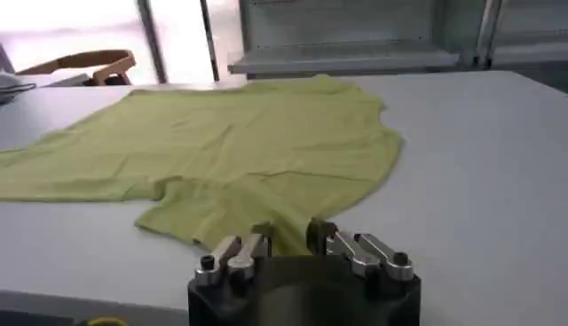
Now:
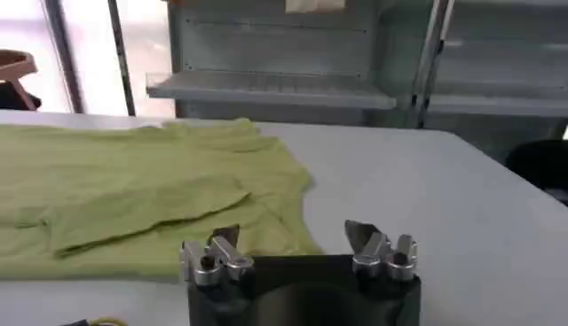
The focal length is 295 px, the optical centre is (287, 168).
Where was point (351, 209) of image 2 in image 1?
[417, 119]
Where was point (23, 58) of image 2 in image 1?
[126, 54]
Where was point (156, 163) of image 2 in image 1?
[269, 103]
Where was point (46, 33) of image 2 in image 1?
[139, 31]
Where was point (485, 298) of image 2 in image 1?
[515, 154]
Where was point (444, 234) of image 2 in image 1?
[490, 128]
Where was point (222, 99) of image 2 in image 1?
[292, 70]
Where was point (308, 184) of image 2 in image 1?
[383, 108]
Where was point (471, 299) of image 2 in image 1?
[505, 155]
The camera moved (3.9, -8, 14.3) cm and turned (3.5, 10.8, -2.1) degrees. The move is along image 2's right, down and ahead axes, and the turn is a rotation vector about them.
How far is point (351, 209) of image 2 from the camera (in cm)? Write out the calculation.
In image 1: (417, 119)
Lens distortion: small
Without the rotation = (417, 119) rotated by (-3.5, -10.8, 2.1) degrees = (356, 143)
Disparity in y = 143 - 209 = -66 px
Pixels from centre = 143 - 168 = -25 px
Depth = (focal length * move down - pixels from centre * move ahead) / disparity = (295 * (-8) - (-25) * 14.3) / (-66) = (-2360 - (-357.5)) / (-66) = -2002.5 / (-66) = 30.3 cm
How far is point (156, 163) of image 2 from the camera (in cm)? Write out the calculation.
In image 1: (269, 103)
Lens distortion: small
Without the rotation = (269, 103) rotated by (-3.5, -10.8, 2.1) degrees = (215, 118)
Disparity in x = 215 - 156 = 59 px
Pixels from centre = 215 - 287 = -72 px
Depth = (focal length * move right - pixels from centre * move ahead) / disparity = (295 * 3.9 - (-72) * 14.3) / 59 = (1150.5 - (-1029.6)) / 59 = 2180.1 / 59 = 37.0 cm
